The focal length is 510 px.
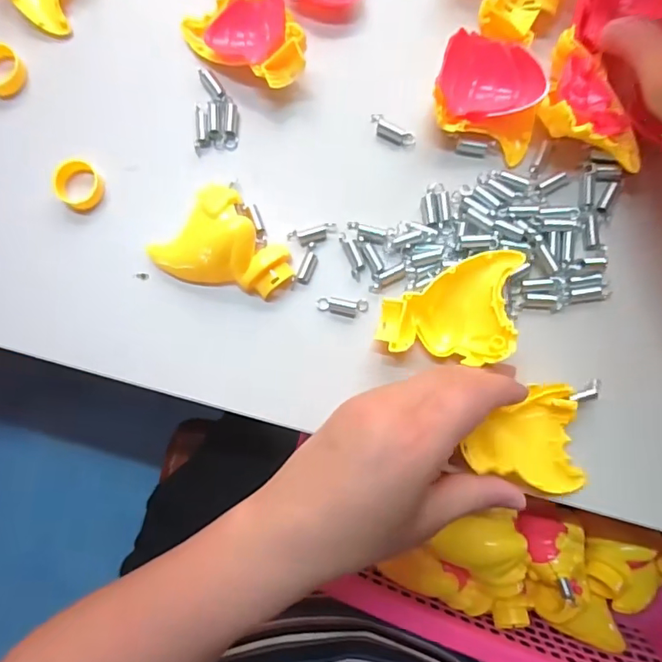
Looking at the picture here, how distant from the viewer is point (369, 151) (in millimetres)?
301

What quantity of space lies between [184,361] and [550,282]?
206mm

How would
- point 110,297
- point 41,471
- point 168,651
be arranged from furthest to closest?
point 41,471
point 110,297
point 168,651

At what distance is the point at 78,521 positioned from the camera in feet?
3.651

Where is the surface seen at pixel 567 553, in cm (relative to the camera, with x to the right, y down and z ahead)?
(14.8, 14.1, 32.5)

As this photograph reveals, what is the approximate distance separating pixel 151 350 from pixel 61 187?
4.16 inches

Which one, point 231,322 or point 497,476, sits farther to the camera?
point 231,322

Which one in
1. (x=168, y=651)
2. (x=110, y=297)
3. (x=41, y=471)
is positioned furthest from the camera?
(x=41, y=471)

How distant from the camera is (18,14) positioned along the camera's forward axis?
0.967ft

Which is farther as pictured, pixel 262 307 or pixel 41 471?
pixel 41 471

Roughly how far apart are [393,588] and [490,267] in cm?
23.3

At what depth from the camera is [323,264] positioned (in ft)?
0.957

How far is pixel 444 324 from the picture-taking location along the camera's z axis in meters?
0.282

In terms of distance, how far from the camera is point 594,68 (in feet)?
0.959

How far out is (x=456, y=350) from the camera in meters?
0.277

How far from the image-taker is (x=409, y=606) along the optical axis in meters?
0.350

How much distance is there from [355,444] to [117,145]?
226 mm

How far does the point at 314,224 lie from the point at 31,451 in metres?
1.060

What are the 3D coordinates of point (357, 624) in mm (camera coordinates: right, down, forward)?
(18, 210, 350)

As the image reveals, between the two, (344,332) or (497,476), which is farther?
(344,332)

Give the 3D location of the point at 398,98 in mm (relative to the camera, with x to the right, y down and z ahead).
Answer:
(37, -132, 304)

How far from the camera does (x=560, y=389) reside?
274 mm

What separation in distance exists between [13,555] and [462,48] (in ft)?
4.319
